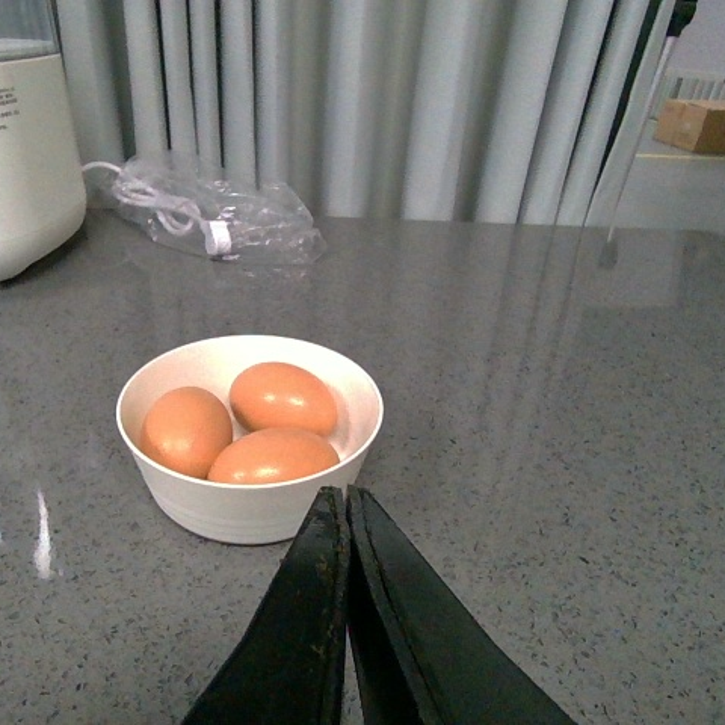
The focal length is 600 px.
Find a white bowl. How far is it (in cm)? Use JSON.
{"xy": [224, 512], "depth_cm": 23.4}
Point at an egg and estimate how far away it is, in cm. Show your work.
Location: (271, 453)
Edge pixels: (213, 462), (331, 447)
Size in pixels = √((331 − 213)² + (462 − 447)²) = 119 px
Actual size ≈ 5.0 cm
Depth = focal length × actual size ÷ size in pixels = 600 × 5.0 ÷ 119 = 25.2 cm
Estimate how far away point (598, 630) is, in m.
0.224
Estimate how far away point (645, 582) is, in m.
0.243
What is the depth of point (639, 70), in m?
0.591
